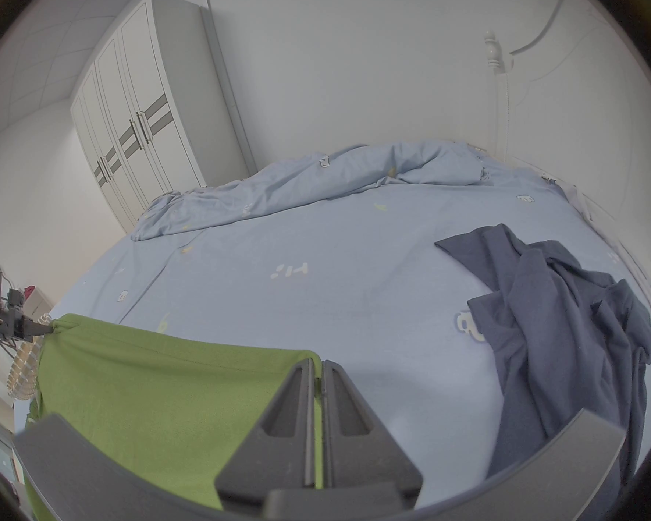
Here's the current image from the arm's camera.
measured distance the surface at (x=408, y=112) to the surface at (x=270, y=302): 138 centimeters
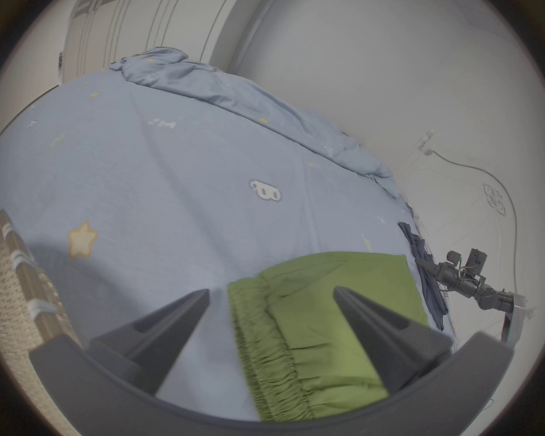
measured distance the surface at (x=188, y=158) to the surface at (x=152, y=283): 16 centimeters
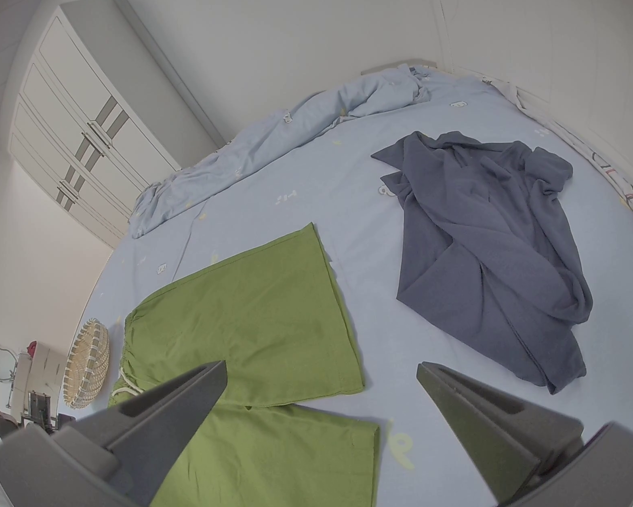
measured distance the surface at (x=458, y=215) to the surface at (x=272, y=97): 152 centimeters
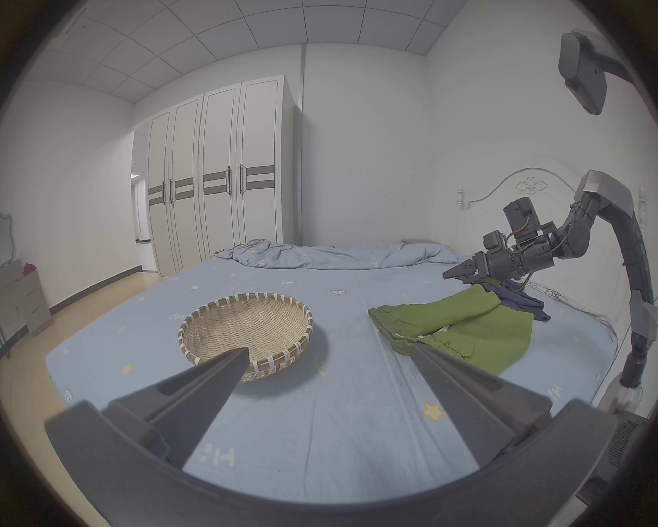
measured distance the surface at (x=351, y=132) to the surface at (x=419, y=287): 176 centimeters
